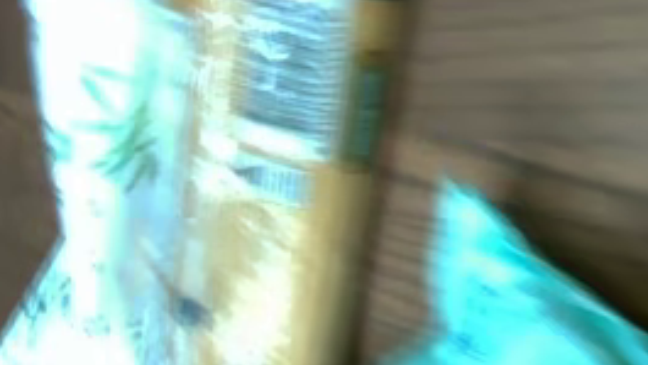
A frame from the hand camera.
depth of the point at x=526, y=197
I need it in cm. Around 20.2 centimeters
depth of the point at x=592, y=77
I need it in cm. Around 18.4 centimeters
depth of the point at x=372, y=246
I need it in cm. Around 24.1 centimeters
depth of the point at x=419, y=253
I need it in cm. Around 23.0 centimeters
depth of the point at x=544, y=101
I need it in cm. Around 19.4 centimeters
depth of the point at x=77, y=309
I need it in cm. Around 29.3 centimeters
